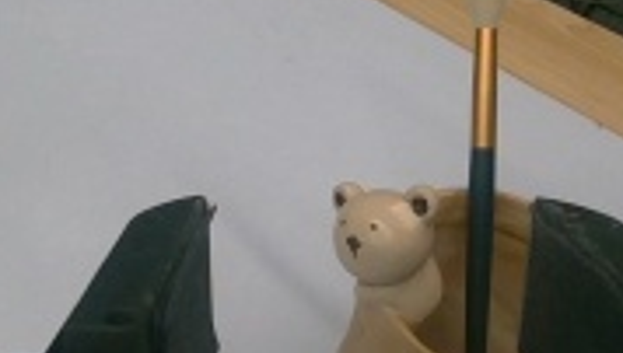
What's the depth of the pencil at (x=477, y=186) in this frame (mm)? No need to be exact. About 230 mm from the camera.
Along the viewing direction, how far away is point (x=162, y=179) (mm)? No need to be exact. 355 mm from the camera.
Not the pixel distance, the real one: how far is point (x=533, y=36) from the pencil at (x=477, y=186) (mm)? No need to be exact. Just about 260 mm.
